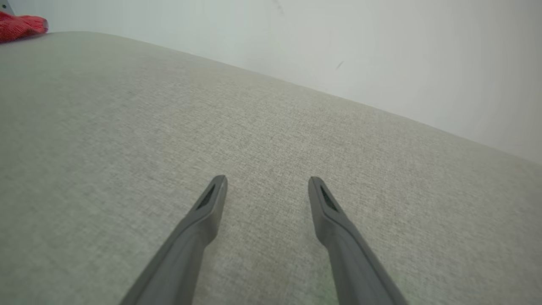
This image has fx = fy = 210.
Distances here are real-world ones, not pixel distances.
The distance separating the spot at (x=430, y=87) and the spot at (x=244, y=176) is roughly 46 cm.
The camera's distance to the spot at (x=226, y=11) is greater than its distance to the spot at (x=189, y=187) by 37 cm.
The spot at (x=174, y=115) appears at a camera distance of 17 cm.
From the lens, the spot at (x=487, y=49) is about 34 cm away.
